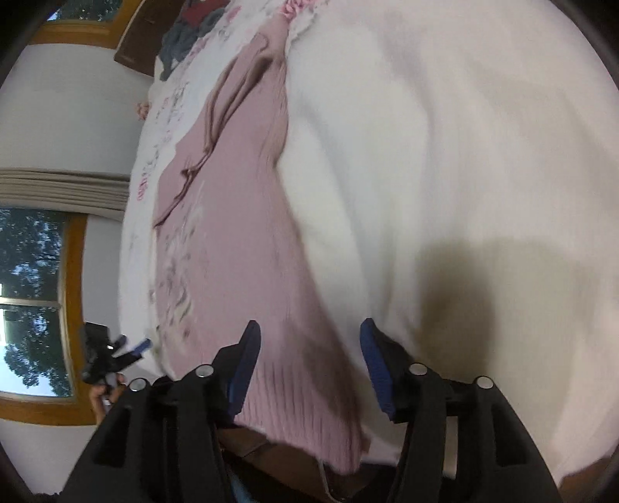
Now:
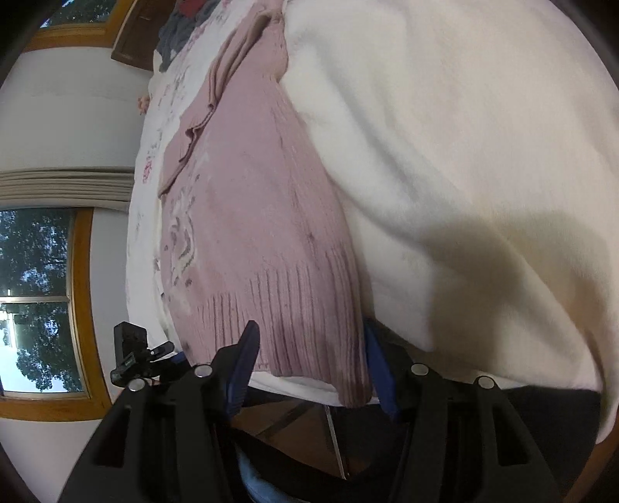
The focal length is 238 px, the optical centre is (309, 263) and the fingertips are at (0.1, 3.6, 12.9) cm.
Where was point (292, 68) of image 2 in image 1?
[289, 150]
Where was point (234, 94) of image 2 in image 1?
[229, 150]
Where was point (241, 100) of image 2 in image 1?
[235, 166]
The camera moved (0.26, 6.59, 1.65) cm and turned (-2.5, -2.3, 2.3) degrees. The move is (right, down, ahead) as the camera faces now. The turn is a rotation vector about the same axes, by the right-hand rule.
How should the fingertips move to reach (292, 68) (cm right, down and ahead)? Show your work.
Same point in image 1: (289, 150)
Lens distortion: too large to triangulate
Depth by eye ≈ 14.2 cm
Right of the camera ≈ -1.4 cm
Down from the camera ≈ -15.6 cm
Offset = (right, down, depth) - fingertips = (-1.4, -15.6, 14.2) - (0.1, 3.6, 12.9) = (-1.5, -19.2, 1.3) cm
If I closed now, would that point be between the fingertips? no
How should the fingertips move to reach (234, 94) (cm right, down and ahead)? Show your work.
Same point in image 1: (229, 150)
Lens distortion: too large to triangulate
Depth by eye ≈ 21.5 cm
Right of the camera ≈ -8.8 cm
Down from the camera ≈ -19.7 cm
Offset = (right, down, depth) - fingertips = (-8.8, -19.7, 21.5) - (0.1, 3.6, 12.9) = (-8.9, -23.3, 8.6) cm
If I closed now, would that point be between the fingertips? no
